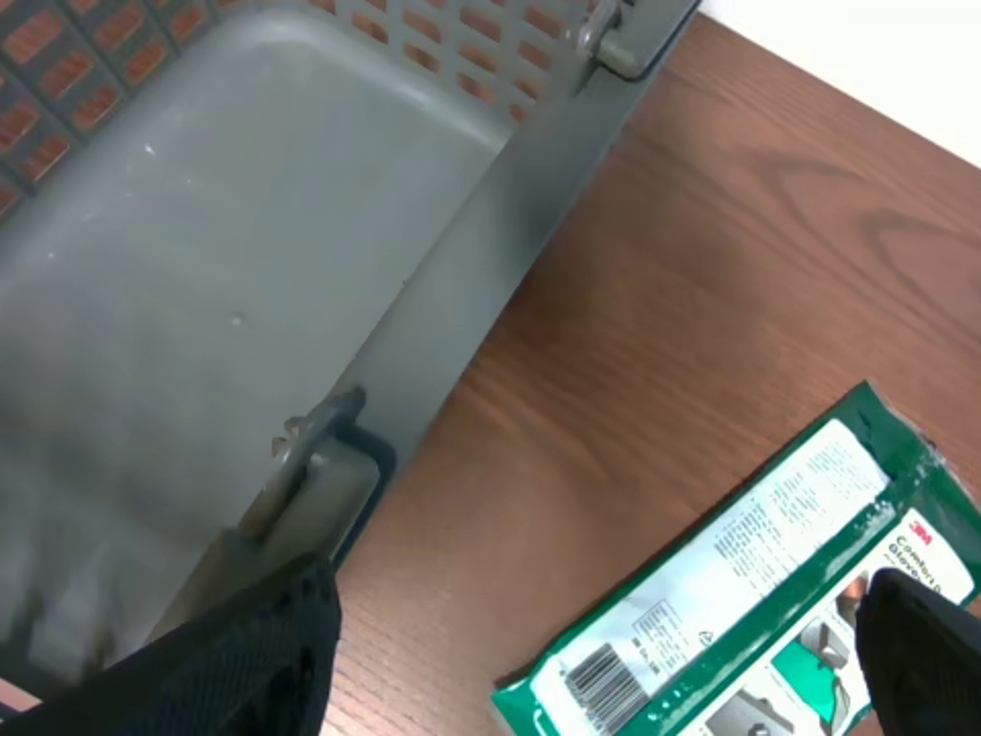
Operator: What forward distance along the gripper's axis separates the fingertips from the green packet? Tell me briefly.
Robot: 0.18 m ahead.
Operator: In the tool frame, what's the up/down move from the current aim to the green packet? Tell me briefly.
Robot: 0.22 m down relative to the gripper axis.
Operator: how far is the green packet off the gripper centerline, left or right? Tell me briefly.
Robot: Something like 0.07 m to the right.
